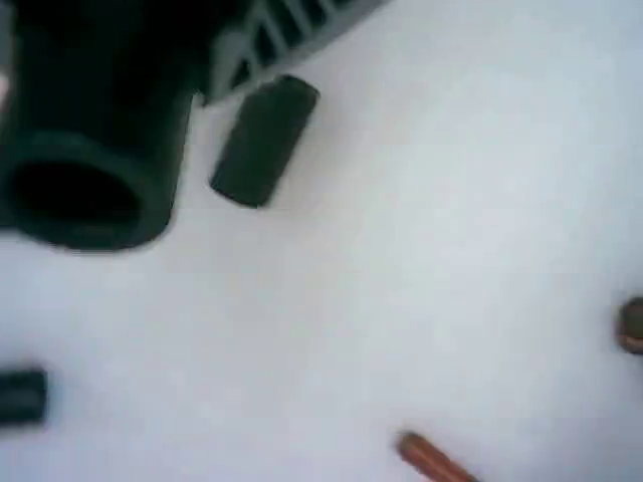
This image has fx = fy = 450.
Find the distance between the point at 20,442 and the camera. Tell me briefly.
=> From the lens, the point at 20,442 is about 254 mm away.
Distance of the point at 439,414 from the lens? Tell me briefly.
=> The point at 439,414 sits 247 mm from the camera.
How far is the point at 64,428 located from the point at 20,442? Tell me briefly.
=> Measured in 3D, the distance from the point at 64,428 to the point at 20,442 is 26 mm.
Along the viewing direction, how far away is the point at 64,428? Tell me briefly.
=> The range from the camera to the point at 64,428 is 257 mm.
Tell me how far into the scene the point at 402,456 sits, measured from the camera. Tell me briefly.
=> The point at 402,456 appears at a camera distance of 235 mm.
